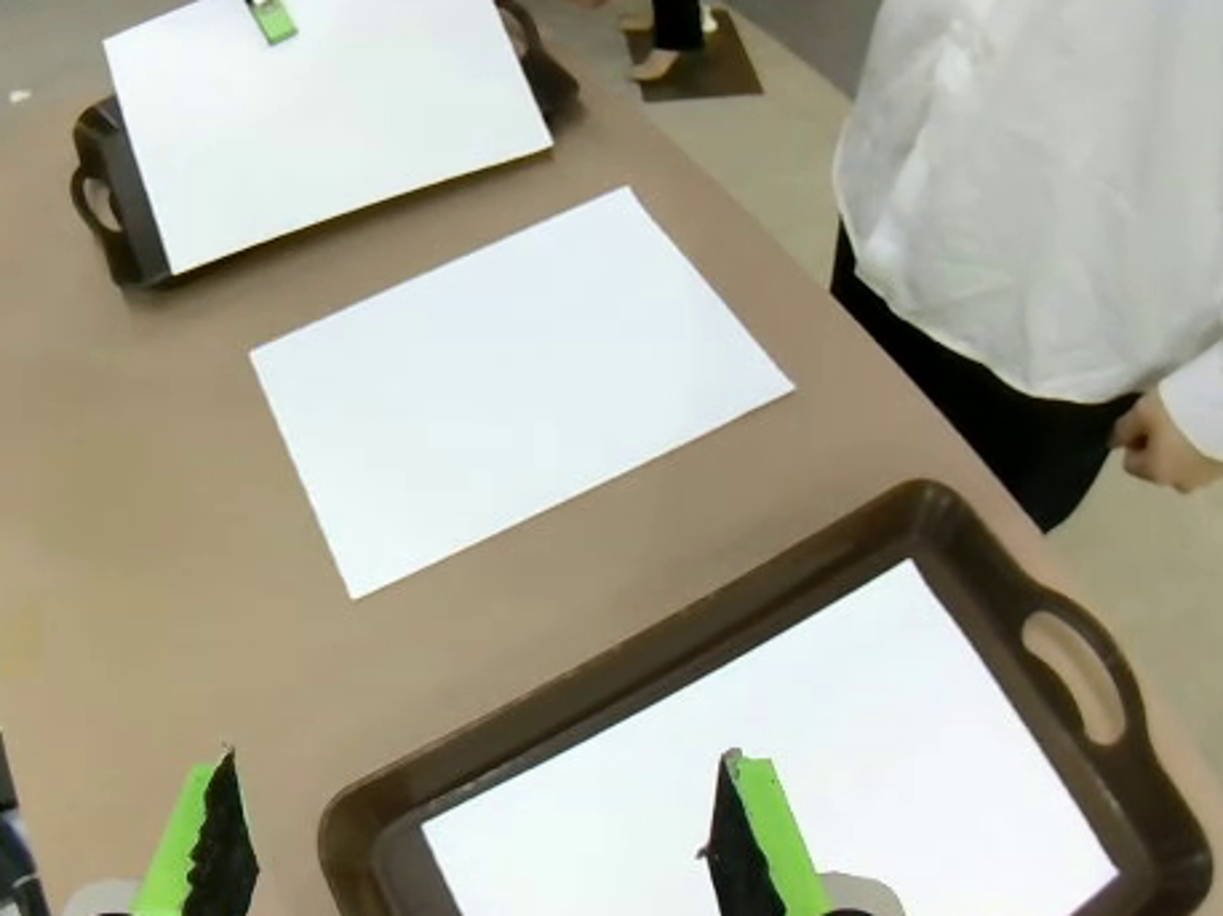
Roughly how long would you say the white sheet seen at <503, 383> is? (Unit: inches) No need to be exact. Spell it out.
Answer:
Eleven inches
